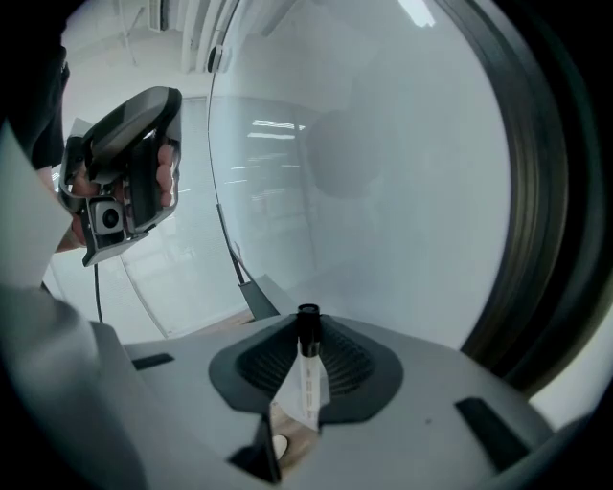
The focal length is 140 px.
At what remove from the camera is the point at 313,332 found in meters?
0.10

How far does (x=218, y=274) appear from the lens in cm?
135.9

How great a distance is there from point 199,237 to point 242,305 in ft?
2.97

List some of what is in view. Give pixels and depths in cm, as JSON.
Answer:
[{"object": "black cap", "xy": [308, 321], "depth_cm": 10.0}, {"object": "whiteboard marker", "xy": [306, 368], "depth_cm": 10.1}]

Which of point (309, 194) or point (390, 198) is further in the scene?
point (309, 194)

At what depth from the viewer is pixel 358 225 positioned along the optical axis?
88 millimetres

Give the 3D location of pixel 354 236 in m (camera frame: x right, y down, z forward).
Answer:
(0.032, -0.005, 0.093)

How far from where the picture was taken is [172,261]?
42.62 inches

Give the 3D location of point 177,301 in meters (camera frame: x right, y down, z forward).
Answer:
(-1.316, 0.587, 1.123)

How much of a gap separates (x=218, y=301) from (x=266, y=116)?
1748 millimetres

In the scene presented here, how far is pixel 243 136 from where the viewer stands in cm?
20.3

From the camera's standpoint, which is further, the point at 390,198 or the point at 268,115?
the point at 268,115

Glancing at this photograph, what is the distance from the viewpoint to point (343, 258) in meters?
0.11

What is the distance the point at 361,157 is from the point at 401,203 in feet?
0.11

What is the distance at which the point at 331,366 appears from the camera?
84 millimetres

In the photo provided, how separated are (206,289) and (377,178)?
1.72 m

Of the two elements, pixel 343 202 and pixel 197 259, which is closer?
pixel 343 202

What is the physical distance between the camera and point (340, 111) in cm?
6.6
